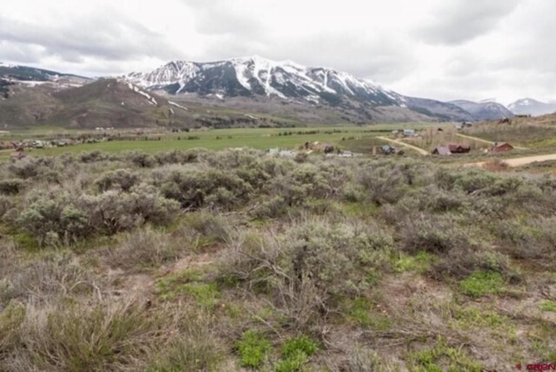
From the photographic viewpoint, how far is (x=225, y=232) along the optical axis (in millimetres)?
7059

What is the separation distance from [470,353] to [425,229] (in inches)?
127

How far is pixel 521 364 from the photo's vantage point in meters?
3.40

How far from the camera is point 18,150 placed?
171 ft

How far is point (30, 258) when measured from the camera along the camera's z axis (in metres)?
6.21

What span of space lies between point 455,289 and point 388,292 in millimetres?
1045

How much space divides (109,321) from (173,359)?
0.84 metres

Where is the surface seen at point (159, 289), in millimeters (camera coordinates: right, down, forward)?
(-1888, 1651, 5090)

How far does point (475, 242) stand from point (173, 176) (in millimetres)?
8723

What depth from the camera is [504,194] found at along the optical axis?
9797mm

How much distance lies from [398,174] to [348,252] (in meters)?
8.24

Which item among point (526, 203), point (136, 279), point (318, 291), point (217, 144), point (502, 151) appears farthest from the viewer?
point (217, 144)

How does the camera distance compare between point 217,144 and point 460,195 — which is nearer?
point 460,195

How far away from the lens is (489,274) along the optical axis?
526cm

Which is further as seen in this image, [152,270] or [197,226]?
[197,226]

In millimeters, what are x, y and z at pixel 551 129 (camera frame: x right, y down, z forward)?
(45264, -9390, 52812)

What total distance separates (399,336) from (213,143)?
67.4 m

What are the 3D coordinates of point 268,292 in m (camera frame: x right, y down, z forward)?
(-0.15, 1.66, 4.98)

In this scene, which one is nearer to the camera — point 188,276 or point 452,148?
point 188,276

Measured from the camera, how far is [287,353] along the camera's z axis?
12.0ft

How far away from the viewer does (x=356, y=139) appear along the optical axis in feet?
250

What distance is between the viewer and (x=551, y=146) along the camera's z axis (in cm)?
4222

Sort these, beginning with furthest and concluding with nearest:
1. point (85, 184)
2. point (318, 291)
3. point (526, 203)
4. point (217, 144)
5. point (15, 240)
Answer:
point (217, 144) > point (85, 184) > point (526, 203) > point (15, 240) > point (318, 291)
